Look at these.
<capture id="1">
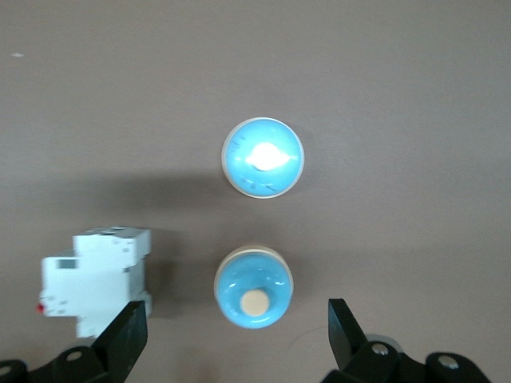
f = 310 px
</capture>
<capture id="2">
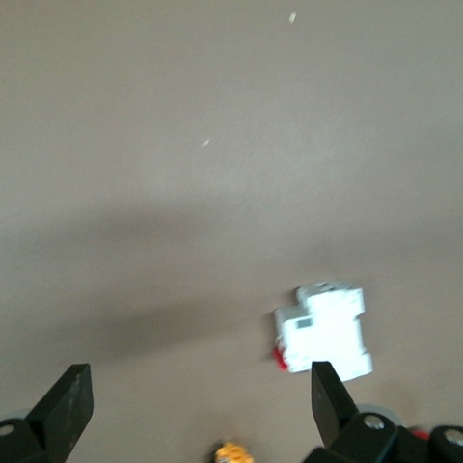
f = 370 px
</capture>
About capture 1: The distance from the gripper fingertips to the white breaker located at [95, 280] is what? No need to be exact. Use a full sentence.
The white breaker located at [95, 280] lies roughly 127 millimeters from the fingertips.
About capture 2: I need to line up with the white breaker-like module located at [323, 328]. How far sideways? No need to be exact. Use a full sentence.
The left/right displacement of the white breaker-like module located at [323, 328] relative to the tool tip is 92 millimeters to the right.
